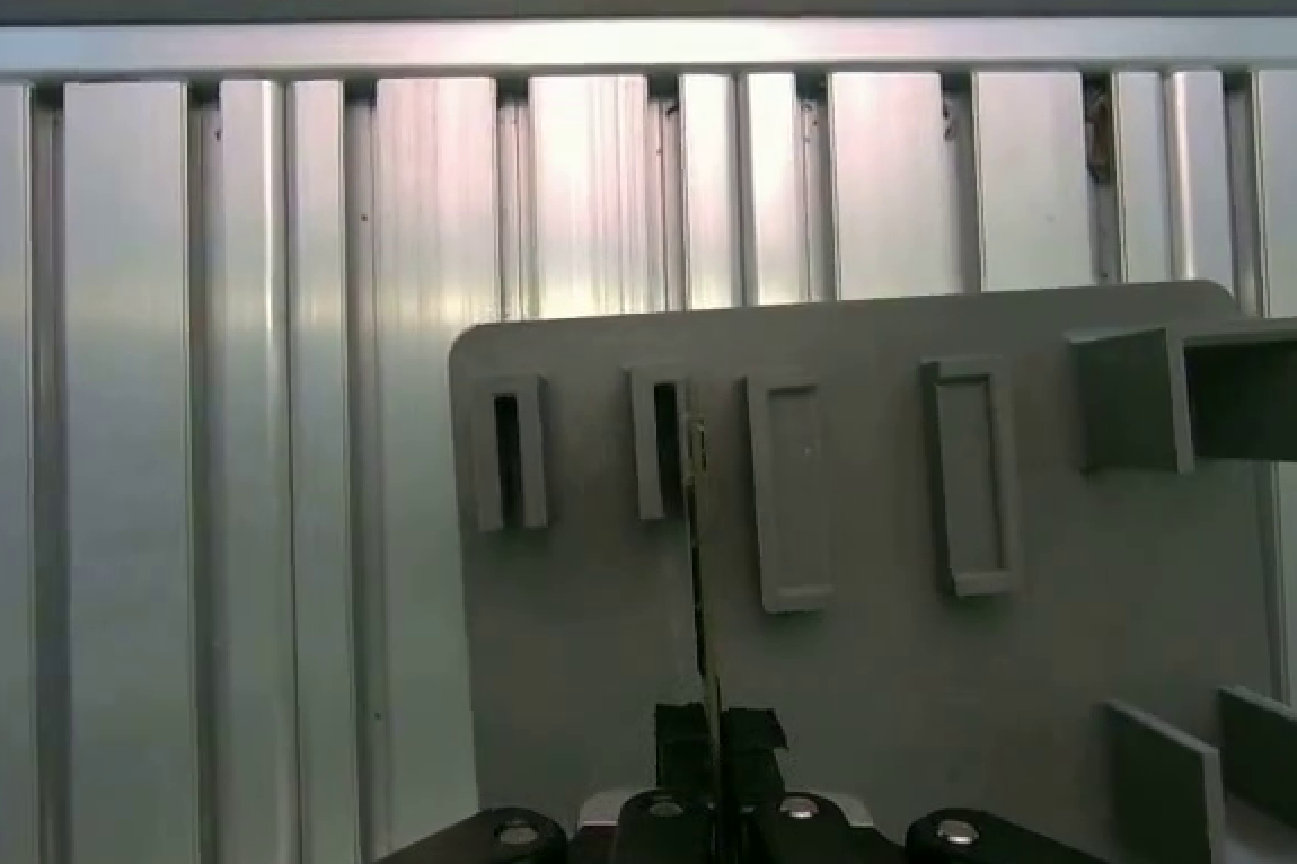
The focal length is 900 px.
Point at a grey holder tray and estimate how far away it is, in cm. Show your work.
Location: (989, 583)
Edge pixels: (470, 635), (1269, 588)
Apparent size = √((1269 − 470)² + (635 − 588)²) = 800 px
Physical size ≈ 20.7 cm
Distance = focal length × physical size / apparent size = 900 × 20.7 / 800 = 23.3 cm
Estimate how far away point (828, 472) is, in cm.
22.5
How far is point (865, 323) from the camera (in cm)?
22.8
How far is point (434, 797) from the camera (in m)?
0.225
